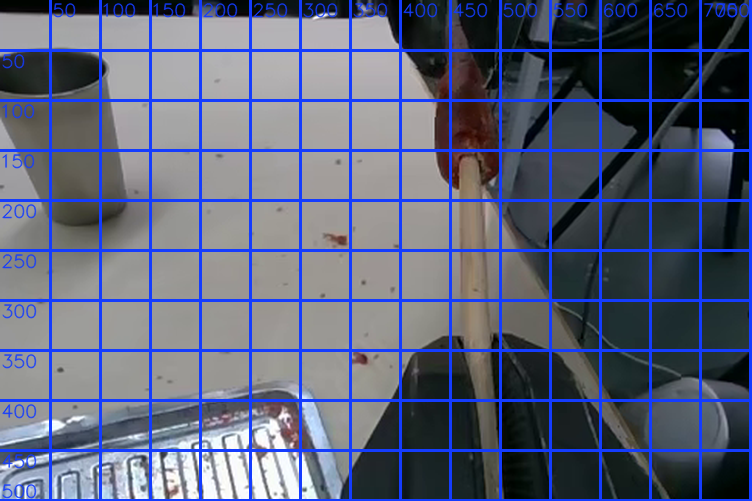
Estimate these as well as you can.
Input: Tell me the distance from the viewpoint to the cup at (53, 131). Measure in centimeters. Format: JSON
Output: {"estimate_cm": 31.5}
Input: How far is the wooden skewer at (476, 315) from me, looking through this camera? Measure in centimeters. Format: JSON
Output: {"estimate_cm": 9.9}
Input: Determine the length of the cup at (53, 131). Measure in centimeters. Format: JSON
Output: {"estimate_cm": 9.7}
